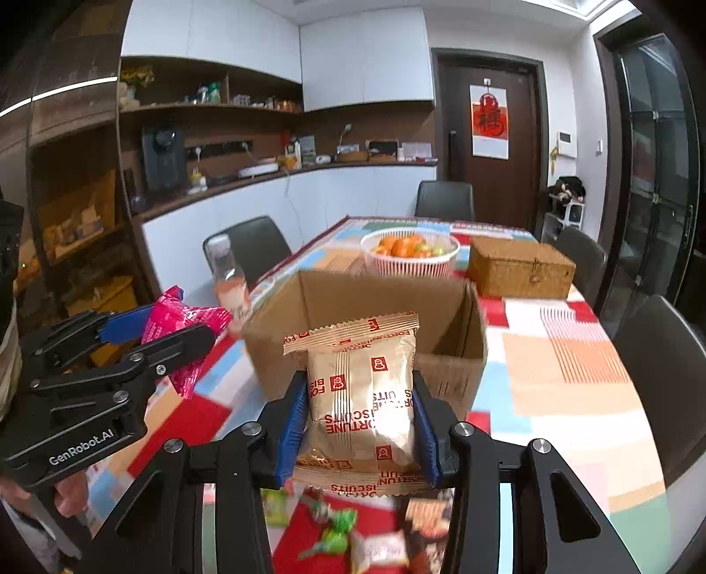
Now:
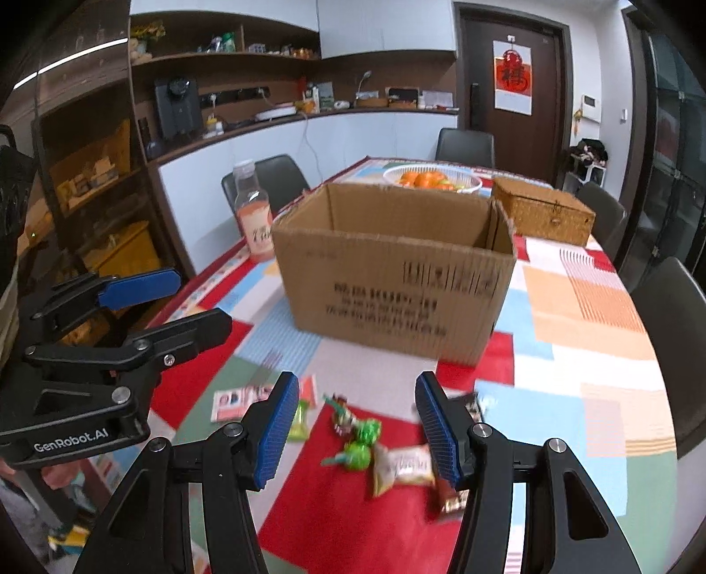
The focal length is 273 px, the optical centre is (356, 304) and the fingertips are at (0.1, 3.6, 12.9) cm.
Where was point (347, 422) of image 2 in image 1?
[323, 515]
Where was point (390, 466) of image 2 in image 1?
[366, 553]
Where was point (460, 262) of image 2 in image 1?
[428, 371]
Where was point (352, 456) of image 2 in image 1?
[330, 544]
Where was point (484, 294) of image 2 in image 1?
[454, 397]
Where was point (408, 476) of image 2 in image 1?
[383, 561]
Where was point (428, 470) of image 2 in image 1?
[402, 554]
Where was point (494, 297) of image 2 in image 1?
[464, 398]
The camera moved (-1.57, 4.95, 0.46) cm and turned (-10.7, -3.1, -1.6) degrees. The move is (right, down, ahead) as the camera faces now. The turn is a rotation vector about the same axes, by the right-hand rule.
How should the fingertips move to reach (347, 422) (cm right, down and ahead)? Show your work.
Same point in image 1: (323, 515)
Lens distortion: too large to triangulate
Depth: about 23.0 cm
Right of the camera: about -0.8 cm
Down from the camera: about 10.7 cm
From the fingertips = (right, down, depth) - fingertips = (-0.8, 10.7, 23.0) - (0.1, 3.6, 12.9) = (-0.9, 7.1, 10.1) cm
Is that point where the fingertips would close? no
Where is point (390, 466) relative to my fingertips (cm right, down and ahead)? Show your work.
Same point in image 1: (366, 553)
Lens distortion: too large to triangulate
Depth: about 19.0 cm
Right of the camera: about 2.8 cm
Down from the camera: about 13.0 cm
From the fingertips = (right, down, depth) - fingertips = (2.8, 13.0, 19.0) - (0.1, 3.6, 12.9) = (2.7, 9.4, 6.1) cm
Is that point where the fingertips would close? no
